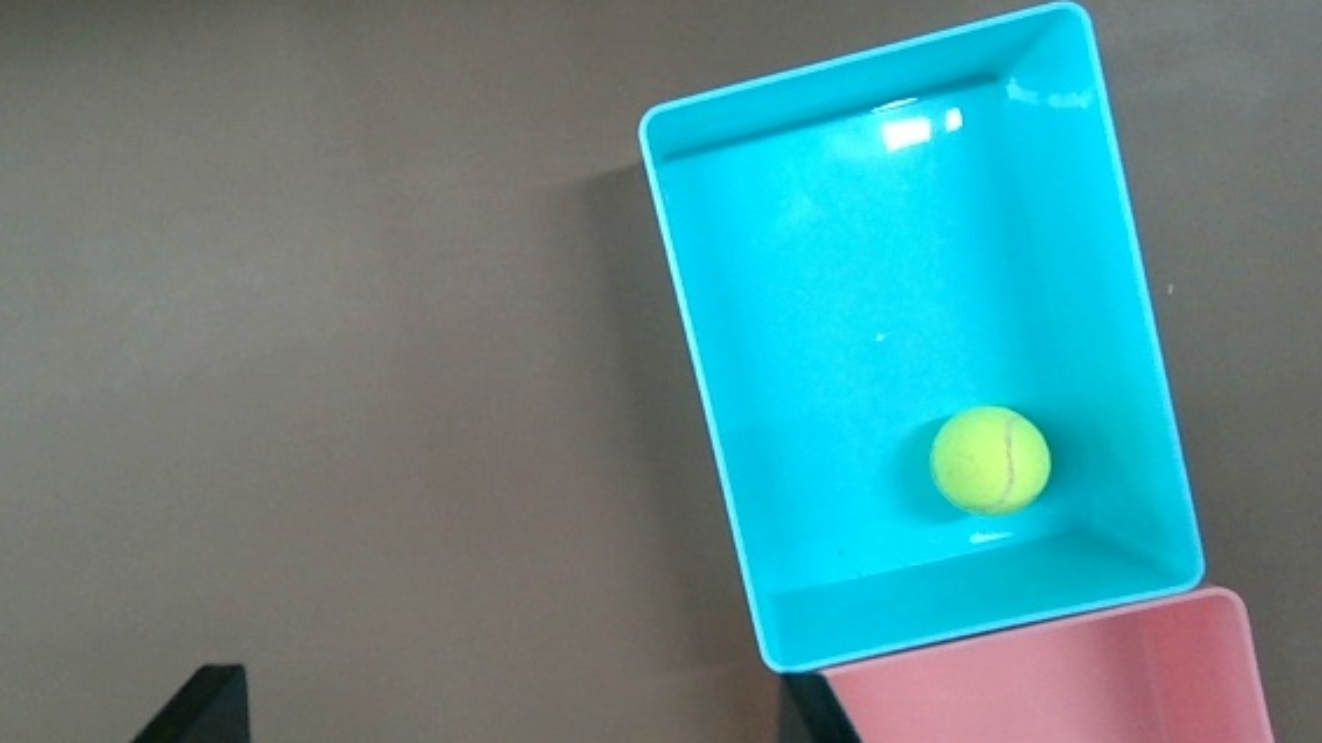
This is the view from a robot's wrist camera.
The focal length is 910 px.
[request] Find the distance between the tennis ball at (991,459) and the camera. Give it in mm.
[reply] 536 mm
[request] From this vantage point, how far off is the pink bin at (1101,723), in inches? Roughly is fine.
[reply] 23 in
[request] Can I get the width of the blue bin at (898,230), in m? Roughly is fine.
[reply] 0.26 m
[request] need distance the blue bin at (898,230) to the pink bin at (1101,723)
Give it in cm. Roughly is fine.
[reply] 35 cm
